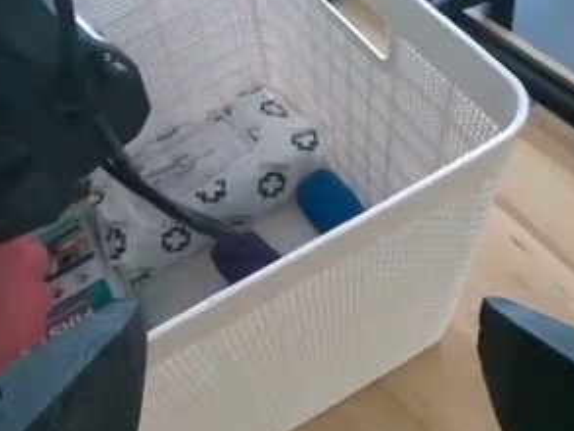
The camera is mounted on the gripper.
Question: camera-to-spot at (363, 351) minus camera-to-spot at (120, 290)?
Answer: -3 inches.

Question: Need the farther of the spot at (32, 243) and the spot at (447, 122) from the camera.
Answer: The spot at (32, 243).

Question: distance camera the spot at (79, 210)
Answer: 19 inches.

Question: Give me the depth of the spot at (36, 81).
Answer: 10 inches.

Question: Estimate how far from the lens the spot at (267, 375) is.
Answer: 12 inches.

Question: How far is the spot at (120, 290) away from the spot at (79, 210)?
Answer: 3 inches.

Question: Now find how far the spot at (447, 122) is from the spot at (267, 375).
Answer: 6 inches.

